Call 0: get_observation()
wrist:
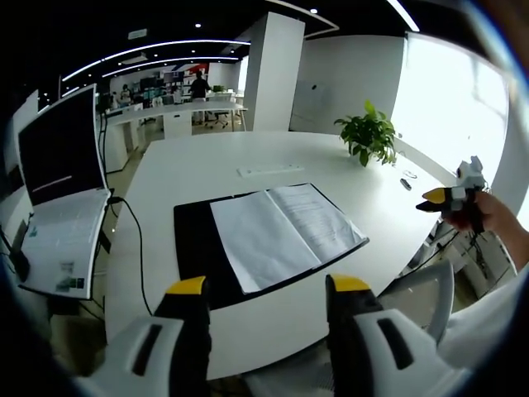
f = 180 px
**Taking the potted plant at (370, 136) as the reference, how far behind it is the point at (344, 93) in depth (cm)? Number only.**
166.2

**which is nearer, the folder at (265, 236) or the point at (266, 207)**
folder at (265, 236)

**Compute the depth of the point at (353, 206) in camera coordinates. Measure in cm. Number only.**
57.1

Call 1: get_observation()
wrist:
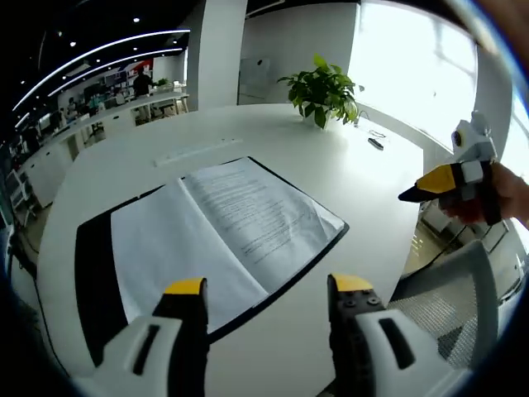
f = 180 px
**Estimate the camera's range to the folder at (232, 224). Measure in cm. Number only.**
26.8

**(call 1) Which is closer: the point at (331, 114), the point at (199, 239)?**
point at (199, 239)

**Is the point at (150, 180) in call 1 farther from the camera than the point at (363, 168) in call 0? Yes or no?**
no

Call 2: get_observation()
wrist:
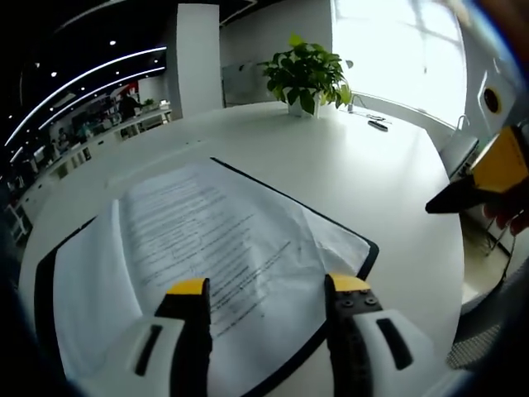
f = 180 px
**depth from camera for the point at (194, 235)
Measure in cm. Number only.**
15.7

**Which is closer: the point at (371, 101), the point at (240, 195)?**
point at (240, 195)

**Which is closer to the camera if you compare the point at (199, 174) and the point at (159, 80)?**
point at (199, 174)

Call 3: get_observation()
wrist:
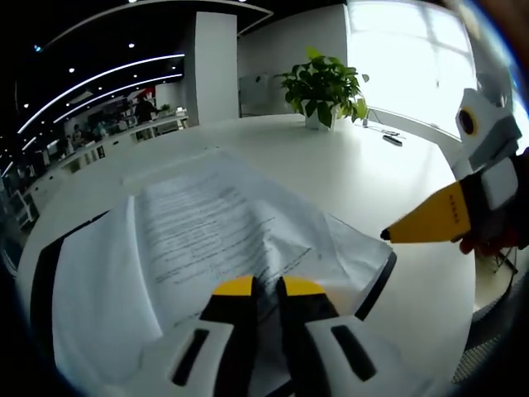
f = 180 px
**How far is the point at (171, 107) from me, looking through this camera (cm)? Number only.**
424.0

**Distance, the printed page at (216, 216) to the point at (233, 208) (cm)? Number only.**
2.3

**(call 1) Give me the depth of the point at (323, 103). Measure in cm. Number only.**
66.0

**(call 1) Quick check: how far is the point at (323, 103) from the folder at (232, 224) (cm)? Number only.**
67.7

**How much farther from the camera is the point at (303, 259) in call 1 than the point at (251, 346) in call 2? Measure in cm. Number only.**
15.2

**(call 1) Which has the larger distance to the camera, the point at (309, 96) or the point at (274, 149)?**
point at (309, 96)

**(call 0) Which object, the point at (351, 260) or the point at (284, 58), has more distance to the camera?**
point at (284, 58)

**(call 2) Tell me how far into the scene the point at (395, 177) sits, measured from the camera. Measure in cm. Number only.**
25.7

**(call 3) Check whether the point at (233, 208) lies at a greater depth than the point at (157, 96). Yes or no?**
no

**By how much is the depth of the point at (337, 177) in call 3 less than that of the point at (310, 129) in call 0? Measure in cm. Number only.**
310.2

